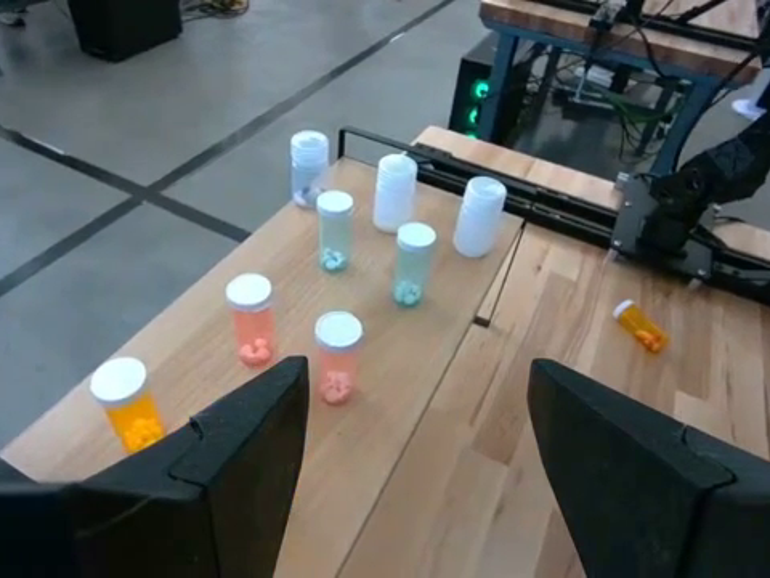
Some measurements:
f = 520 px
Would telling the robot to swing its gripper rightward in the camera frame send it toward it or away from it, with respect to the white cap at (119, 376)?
Away from it
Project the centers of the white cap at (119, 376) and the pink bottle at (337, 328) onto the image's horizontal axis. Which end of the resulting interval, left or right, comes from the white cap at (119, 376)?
Left
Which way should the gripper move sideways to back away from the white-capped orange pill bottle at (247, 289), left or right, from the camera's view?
Right
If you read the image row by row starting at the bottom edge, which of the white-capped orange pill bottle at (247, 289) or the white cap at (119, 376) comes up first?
The white cap
